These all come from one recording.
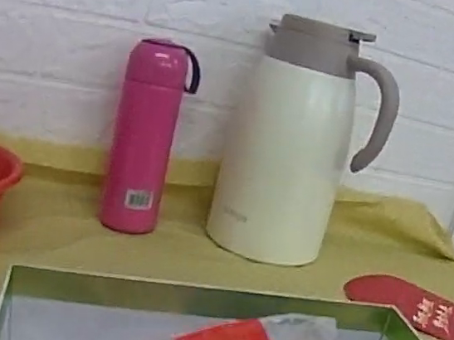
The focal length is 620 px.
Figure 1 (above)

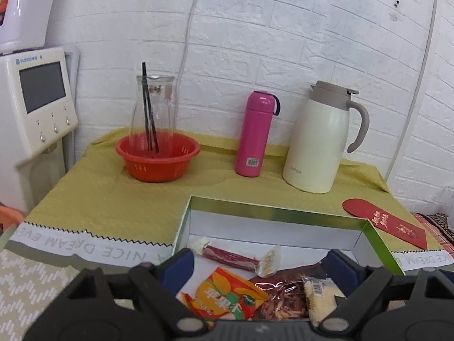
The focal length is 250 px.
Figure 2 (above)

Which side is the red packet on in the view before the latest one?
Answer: right
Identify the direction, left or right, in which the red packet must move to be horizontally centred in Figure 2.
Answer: left
